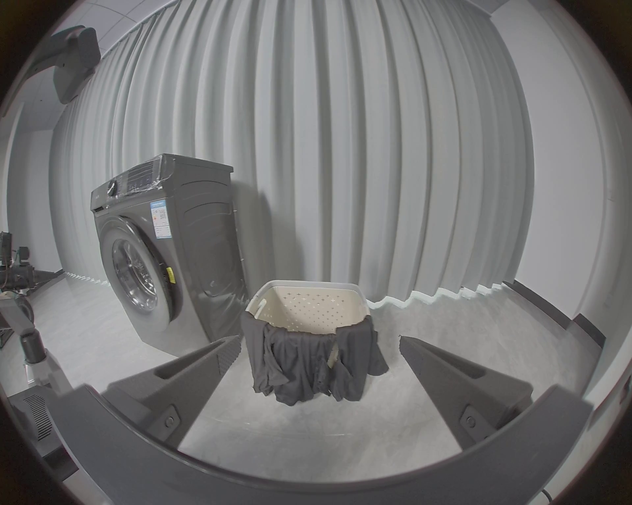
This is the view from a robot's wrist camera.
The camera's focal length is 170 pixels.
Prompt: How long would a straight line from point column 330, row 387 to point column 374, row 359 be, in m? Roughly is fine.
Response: Looks like 0.16 metres.

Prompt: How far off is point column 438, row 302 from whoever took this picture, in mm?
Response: Looks like 1037 millimetres.

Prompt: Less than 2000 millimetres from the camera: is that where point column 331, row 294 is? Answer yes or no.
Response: Yes

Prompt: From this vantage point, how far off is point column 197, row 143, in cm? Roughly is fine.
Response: Estimated at 80 centimetres.

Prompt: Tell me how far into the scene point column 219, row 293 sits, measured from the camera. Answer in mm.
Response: Depth: 631 millimetres.

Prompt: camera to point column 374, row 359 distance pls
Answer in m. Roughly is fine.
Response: Around 0.46 metres.

